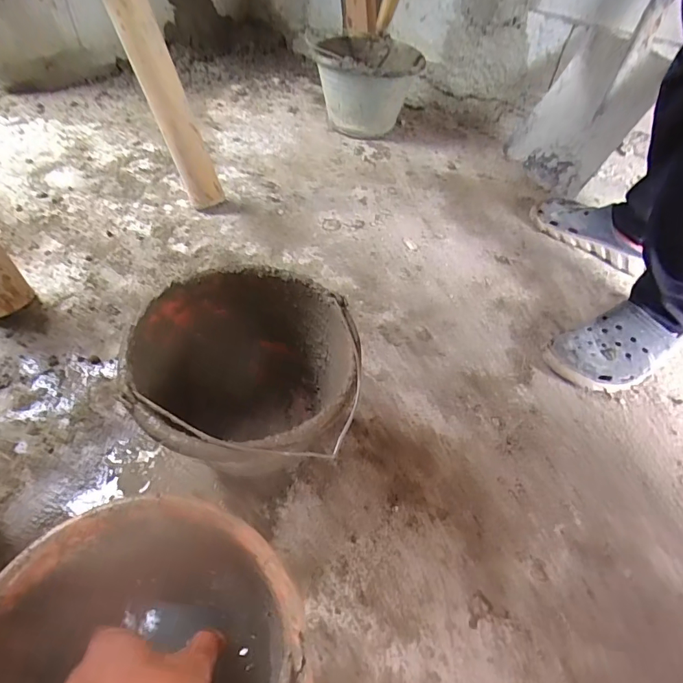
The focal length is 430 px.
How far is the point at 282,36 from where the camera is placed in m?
1.449

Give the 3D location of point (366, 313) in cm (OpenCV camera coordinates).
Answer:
(4.0, -4.4, 69.4)

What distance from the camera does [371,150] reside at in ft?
3.377

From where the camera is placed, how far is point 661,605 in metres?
0.453

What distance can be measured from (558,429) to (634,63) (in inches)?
27.89

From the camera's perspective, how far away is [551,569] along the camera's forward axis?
18.39 inches

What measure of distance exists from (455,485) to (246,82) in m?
1.295

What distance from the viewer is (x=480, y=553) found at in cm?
47.6

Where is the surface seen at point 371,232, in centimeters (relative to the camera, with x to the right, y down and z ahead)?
(5.7, -20.7, 82.1)

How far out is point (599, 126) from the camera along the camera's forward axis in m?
0.879

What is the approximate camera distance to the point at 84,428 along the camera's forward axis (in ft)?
1.791

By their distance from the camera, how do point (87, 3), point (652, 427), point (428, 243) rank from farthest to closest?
point (87, 3), point (428, 243), point (652, 427)

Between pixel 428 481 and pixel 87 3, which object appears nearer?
pixel 428 481

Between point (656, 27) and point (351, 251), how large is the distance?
0.645 meters

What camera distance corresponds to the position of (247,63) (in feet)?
4.347

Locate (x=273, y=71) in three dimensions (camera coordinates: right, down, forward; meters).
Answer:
(-0.214, -0.846, 1.351)

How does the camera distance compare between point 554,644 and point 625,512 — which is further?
point 625,512

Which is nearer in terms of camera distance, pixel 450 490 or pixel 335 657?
pixel 335 657

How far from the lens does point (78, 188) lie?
34.92 inches

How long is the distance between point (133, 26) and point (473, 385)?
742mm

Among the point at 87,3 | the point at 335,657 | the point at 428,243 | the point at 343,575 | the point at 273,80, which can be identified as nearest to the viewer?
the point at 335,657

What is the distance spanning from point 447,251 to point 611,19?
1.641 feet

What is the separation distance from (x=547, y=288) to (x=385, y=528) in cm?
50.1
